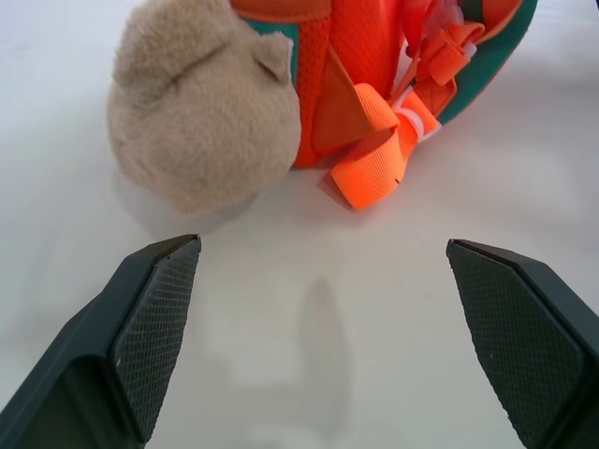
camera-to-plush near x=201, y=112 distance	127 millimeters
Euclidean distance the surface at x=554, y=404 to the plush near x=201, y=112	123 millimeters
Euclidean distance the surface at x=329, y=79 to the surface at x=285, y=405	145 millimeters
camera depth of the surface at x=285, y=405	156 millimeters
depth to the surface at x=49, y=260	182 millimeters
